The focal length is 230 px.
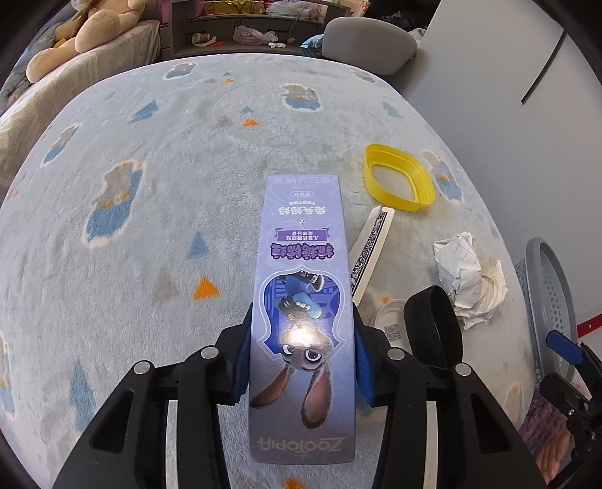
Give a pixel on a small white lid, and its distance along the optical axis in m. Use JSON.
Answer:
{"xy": [391, 319], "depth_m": 0.140}

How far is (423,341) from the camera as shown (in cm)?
11.5

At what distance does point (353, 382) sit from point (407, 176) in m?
0.202

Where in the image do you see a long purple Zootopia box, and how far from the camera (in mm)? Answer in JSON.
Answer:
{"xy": [303, 286], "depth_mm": 101}

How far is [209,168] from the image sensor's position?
0.543 ft

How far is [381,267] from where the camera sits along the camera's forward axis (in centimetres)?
15.7

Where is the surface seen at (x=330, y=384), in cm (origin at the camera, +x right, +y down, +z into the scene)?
(1.1, 5.0, 8.1)

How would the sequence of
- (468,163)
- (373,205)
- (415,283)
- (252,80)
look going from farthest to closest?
1. (468,163)
2. (252,80)
3. (373,205)
4. (415,283)

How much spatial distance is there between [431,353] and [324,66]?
478mm

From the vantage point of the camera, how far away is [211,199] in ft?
0.504

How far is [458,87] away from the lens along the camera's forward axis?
0.450 metres

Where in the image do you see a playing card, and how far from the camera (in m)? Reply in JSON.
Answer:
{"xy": [370, 248], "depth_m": 0.146}

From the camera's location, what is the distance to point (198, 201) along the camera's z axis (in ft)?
0.494

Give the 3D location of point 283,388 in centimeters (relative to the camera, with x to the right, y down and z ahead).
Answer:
(-0.7, 5.1, 8.0)

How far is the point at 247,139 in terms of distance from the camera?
0.619 feet

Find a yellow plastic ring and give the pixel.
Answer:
[399,180]

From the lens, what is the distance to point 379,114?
27.0 centimetres

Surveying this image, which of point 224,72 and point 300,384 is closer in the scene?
point 300,384

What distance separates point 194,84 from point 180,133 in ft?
0.446

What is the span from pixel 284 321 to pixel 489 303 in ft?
0.491

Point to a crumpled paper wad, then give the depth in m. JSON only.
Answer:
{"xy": [470, 274], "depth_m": 0.119}

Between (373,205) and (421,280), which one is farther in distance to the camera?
(373,205)
